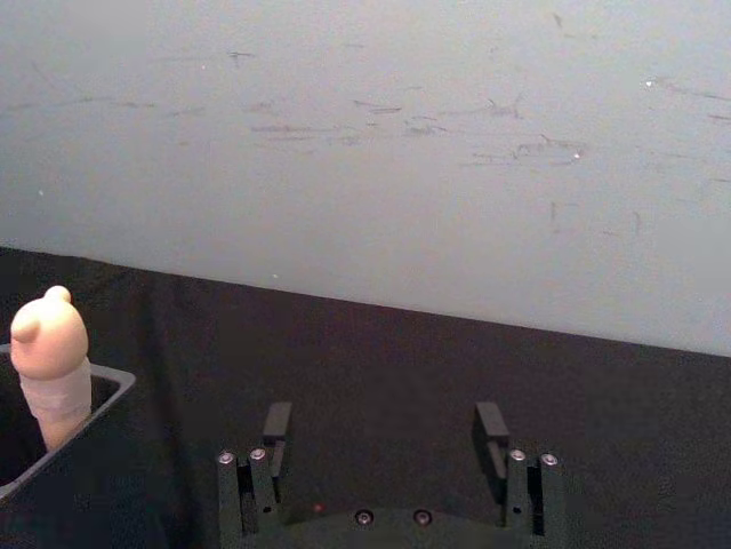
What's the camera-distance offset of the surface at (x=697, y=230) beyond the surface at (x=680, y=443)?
4.7 cm

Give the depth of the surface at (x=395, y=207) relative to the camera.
39.7 cm

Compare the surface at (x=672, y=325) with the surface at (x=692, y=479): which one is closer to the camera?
The surface at (x=692, y=479)

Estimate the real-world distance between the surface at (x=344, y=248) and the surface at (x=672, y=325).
29.2 cm

